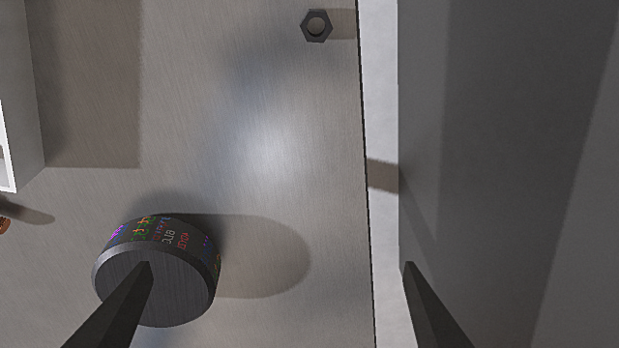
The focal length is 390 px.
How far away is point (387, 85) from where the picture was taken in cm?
120.2

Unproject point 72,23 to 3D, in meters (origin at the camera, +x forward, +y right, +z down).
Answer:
(0.214, -0.131, -0.083)

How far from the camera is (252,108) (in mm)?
243

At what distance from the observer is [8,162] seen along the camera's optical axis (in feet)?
0.726

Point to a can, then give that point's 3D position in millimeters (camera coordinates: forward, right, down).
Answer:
[171,264], at (259, -92, 60)

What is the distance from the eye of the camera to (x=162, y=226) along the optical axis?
0.878ft

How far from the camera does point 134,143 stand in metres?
0.252

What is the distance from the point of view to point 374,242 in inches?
59.92

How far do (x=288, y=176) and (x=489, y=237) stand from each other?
1.664 feet

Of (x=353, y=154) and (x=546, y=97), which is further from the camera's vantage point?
(x=546, y=97)

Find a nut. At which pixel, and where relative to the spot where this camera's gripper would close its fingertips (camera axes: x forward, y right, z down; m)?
(321,35), offset (0.065, 0.019, -0.113)

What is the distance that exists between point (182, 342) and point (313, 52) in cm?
28.5

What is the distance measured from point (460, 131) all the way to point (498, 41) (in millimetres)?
213

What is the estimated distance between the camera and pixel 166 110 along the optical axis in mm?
241

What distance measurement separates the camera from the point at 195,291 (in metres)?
0.273

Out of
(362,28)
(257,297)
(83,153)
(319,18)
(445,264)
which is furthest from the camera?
(362,28)

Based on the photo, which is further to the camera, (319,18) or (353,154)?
(353,154)

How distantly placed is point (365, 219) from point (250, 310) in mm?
133

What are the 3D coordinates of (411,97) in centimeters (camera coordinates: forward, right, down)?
(105.3, 27.7, -20.9)
